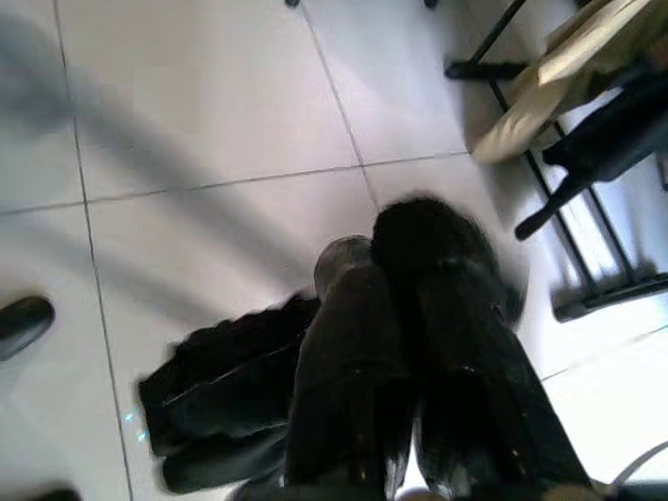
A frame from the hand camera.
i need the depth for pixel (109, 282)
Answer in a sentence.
Looking through the camera, pixel (109, 282) is about 709mm away.
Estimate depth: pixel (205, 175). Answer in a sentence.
Looking through the camera, pixel (205, 175) is about 835mm away.
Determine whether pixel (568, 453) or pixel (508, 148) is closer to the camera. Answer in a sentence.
Between pixel (568, 453) and pixel (508, 148), the one closer to the camera is pixel (568, 453).
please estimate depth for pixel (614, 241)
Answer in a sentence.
Seen from the camera, pixel (614, 241) lies at a depth of 1021mm.
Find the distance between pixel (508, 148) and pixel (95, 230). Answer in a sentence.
Pixel (95, 230) lies at a distance from pixel (508, 148) of about 927mm.
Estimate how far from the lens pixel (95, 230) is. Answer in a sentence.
The distance from the camera to pixel (95, 230) is 739mm.
